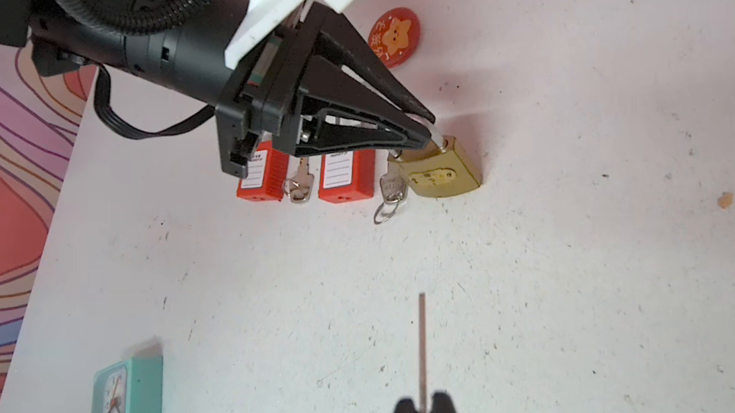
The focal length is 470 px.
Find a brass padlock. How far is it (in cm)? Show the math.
Location: (440, 170)
Endpoints: (408, 181), (470, 159)
Size in pixels = √((470 - 408)² + (181 - 159)²) = 66 px
True size ≈ 4.3 cm
Depth = focal length × true size / size in pixels = 470 × 4.3 / 66 = 30.6 cm
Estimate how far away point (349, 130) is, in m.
0.270
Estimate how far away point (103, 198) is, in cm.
58.8
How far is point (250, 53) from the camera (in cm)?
21.9
